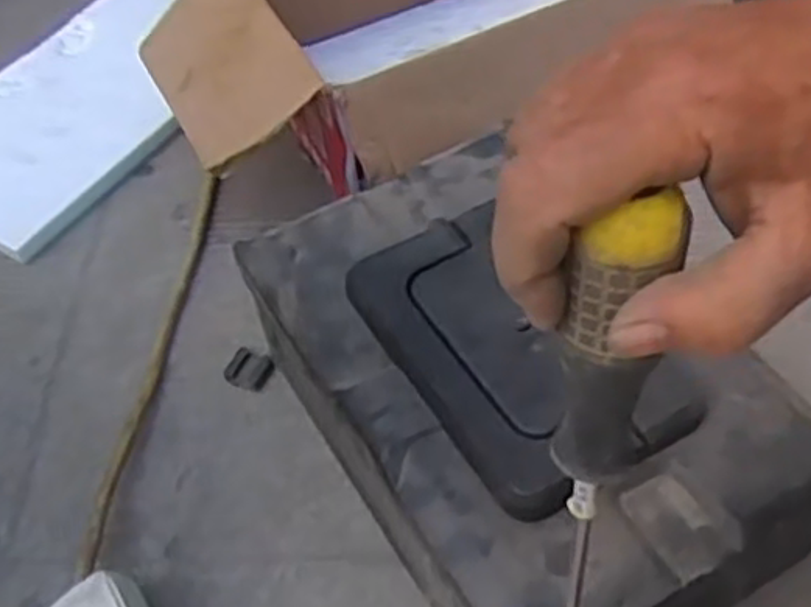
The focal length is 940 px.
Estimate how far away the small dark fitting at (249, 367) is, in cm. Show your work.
Edge pixels: (265, 352), (241, 390)
True size ≈ 3.0 cm
Size in pixels = √((265 − 241)² + (390 − 352)²) = 45 px
Depth = focal length × true size / size in pixels = 940 × 3.0 / 45 = 62.7 cm
